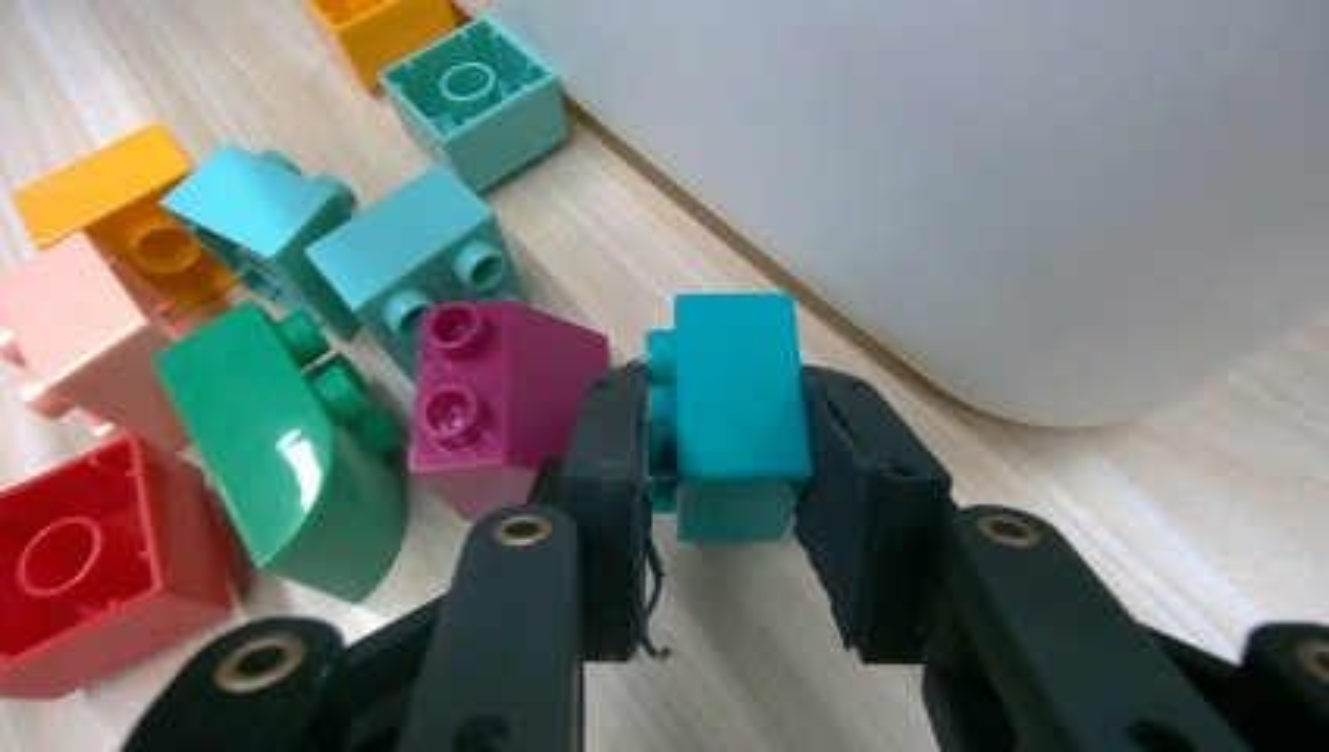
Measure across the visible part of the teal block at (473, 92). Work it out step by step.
Actual size ≈ 3.6 cm
Opposite edges: (441, 41), (520, 166)
Size in pixels = √((520 - 441)² + (166 - 41)²) = 148 px
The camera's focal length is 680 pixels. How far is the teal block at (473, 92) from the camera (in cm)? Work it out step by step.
Depth = focal length × actual size / size in pixels = 680 × 3.6 / 148 = 16.5 cm
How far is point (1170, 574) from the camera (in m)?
0.120
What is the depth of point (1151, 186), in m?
0.073
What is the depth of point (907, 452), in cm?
7.6
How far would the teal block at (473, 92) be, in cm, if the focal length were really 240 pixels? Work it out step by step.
Depth = focal length × actual size / size in pixels = 240 × 3.6 / 148 = 5.8 cm
